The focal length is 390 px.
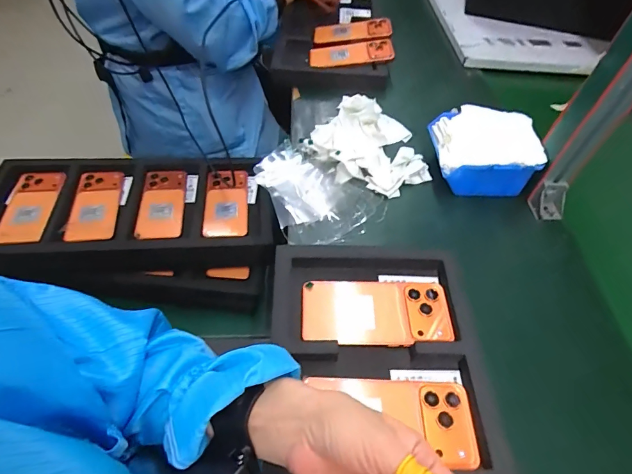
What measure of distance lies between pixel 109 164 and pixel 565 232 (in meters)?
0.747

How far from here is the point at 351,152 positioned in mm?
611

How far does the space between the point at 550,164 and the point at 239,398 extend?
0.484 metres

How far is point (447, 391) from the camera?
37.5 centimetres

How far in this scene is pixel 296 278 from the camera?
1.471 ft

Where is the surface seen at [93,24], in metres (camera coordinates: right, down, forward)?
(-0.412, -0.394, 0.716)

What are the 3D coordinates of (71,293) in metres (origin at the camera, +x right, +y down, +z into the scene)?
(-0.197, 0.046, 0.311)

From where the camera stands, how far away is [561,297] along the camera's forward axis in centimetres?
46.1

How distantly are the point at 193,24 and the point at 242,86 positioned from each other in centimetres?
18.8

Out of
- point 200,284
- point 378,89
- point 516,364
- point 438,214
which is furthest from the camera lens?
point 378,89

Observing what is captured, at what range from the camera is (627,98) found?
1.406 ft

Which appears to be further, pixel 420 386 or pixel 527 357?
pixel 527 357

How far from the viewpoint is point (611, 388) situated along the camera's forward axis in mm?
387

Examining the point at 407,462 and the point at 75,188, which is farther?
the point at 75,188

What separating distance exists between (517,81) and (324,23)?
41.8 cm

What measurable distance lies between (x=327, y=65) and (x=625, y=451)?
0.692 m

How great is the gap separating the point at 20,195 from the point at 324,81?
0.563m

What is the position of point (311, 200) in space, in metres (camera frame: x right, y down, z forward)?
(-0.006, -0.052, 0.548)

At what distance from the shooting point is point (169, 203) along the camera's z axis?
67.5 cm

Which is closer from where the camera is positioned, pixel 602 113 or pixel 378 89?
pixel 602 113

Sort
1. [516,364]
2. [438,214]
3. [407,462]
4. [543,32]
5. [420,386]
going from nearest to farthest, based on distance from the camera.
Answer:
[407,462]
[420,386]
[516,364]
[438,214]
[543,32]

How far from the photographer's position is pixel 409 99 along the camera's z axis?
2.376 feet

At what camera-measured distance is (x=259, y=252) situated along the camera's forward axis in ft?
2.113
